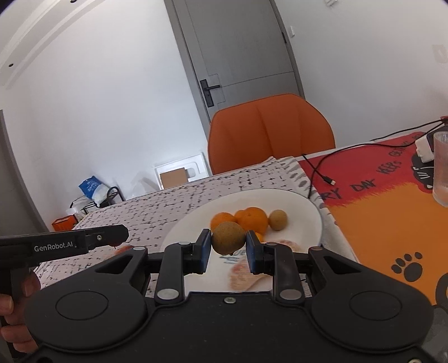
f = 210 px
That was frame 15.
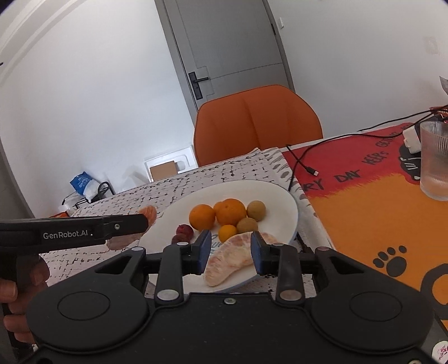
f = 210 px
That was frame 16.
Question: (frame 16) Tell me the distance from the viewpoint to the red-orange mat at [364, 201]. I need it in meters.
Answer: About 0.256 m.

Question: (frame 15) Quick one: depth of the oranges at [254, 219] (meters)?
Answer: Estimated at 0.261 m.

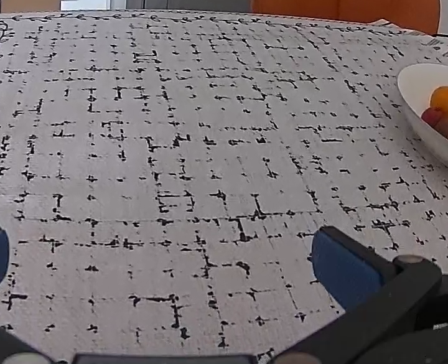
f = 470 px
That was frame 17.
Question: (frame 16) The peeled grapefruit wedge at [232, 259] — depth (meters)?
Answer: The camera is 0.210 m from the peeled grapefruit wedge at [232, 259].

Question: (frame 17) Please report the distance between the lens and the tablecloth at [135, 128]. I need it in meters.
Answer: About 0.356 m from the camera.

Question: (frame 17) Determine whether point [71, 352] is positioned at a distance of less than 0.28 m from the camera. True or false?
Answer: True

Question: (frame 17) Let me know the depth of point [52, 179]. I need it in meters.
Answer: I'd say 0.299 m.

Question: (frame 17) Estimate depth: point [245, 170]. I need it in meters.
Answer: The camera is 0.345 m from point [245, 170].

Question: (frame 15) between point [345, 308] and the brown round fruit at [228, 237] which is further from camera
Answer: That would be the brown round fruit at [228, 237].

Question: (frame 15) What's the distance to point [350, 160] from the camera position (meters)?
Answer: It's 0.424 m away.

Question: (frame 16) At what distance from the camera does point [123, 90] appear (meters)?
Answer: 1.497 m.

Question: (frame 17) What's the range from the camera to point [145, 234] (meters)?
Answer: Point [145, 234] sits about 0.281 m away.

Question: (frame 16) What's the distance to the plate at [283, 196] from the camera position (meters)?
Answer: I'd estimate 0.261 m.

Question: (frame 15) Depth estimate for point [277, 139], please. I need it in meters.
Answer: Point [277, 139] sits about 0.782 m away.

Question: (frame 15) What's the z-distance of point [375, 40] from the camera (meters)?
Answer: 0.507 m from the camera.

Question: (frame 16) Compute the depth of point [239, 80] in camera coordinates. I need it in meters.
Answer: Around 1.524 m.

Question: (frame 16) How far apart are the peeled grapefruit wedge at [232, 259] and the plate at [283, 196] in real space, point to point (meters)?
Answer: About 0.105 m.

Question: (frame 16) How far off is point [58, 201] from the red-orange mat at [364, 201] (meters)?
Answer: About 2.804 m apart.

